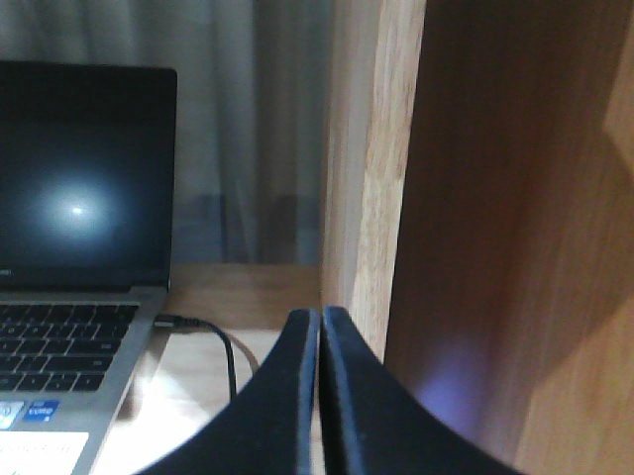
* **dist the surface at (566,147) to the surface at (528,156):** 26mm.
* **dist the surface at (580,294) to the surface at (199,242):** 465mm.
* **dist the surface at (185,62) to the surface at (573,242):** 445mm.
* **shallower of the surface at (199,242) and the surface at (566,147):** The surface at (566,147).
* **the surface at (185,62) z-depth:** 555mm.
